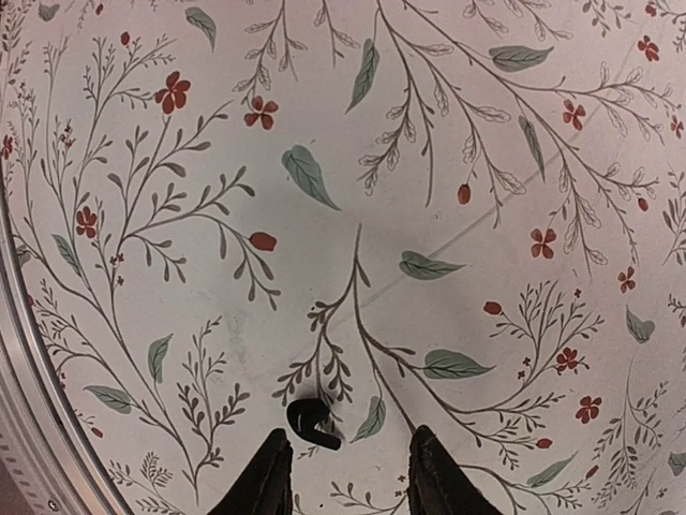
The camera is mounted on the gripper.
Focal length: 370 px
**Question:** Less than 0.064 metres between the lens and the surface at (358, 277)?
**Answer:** no

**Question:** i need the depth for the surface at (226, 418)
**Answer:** around 0.156 metres

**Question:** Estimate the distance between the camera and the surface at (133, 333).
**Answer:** around 0.155 metres

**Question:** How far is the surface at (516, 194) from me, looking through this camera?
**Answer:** around 0.141 metres

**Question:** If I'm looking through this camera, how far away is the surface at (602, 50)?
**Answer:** around 0.132 metres

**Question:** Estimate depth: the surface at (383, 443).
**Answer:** around 0.153 metres

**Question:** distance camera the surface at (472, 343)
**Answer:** around 0.147 metres

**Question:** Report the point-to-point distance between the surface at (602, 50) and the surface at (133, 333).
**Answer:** around 0.272 metres

